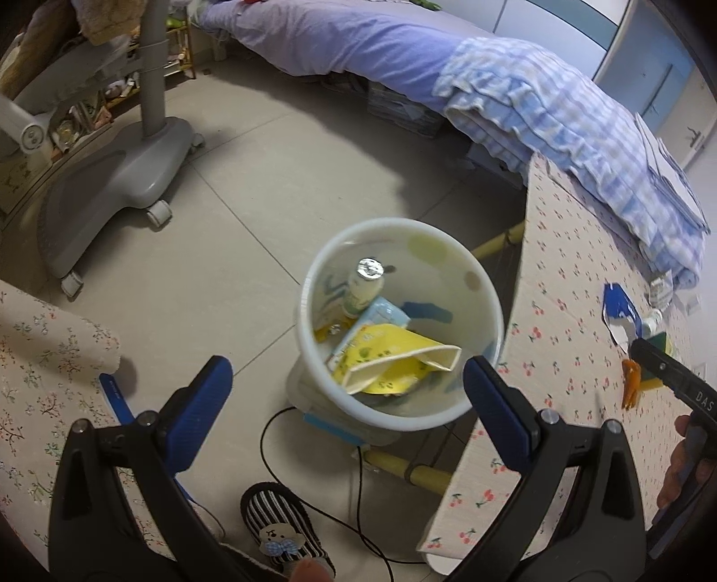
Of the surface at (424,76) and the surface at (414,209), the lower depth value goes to the surface at (424,76).
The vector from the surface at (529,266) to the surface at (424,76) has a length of fifty-two centimetres.
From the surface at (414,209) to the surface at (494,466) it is sixty-two centimetres.
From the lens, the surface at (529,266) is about twenty-five centimetres away.
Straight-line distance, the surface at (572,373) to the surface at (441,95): fifty-four centimetres.
